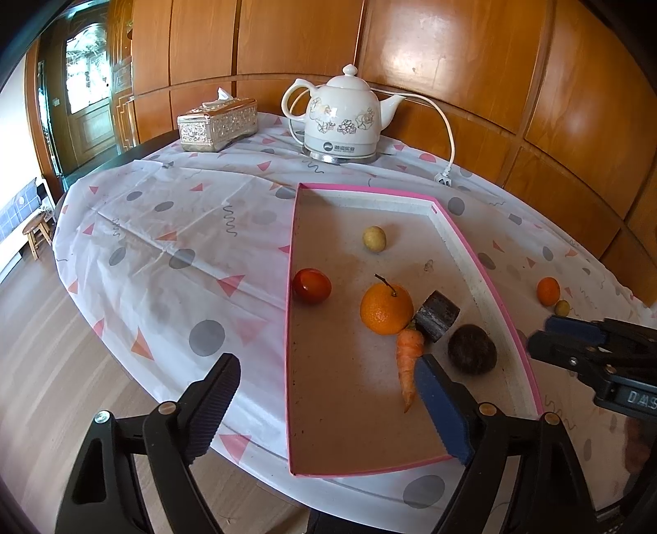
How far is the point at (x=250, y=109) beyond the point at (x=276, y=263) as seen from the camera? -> approximately 23.1 centimetres
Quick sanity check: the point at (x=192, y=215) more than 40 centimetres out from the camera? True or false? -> false
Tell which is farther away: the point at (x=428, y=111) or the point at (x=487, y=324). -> the point at (x=428, y=111)
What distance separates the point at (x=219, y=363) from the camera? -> approximately 9.7 centimetres
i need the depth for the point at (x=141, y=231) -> approximately 25.4 centimetres
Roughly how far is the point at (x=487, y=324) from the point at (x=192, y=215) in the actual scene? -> approximately 36.1 centimetres
